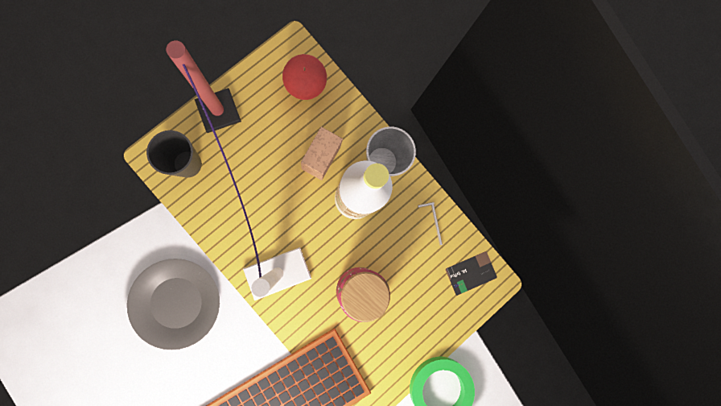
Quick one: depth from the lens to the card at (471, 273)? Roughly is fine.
Roughly 0.91 meters
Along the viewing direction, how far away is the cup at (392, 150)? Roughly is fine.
Roughly 0.91 meters
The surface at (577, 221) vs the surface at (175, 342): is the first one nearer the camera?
No
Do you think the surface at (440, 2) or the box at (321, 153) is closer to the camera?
The box at (321, 153)
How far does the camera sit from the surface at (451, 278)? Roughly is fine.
Roughly 0.91 meters
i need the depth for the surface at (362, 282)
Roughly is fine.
Roughly 0.78 meters
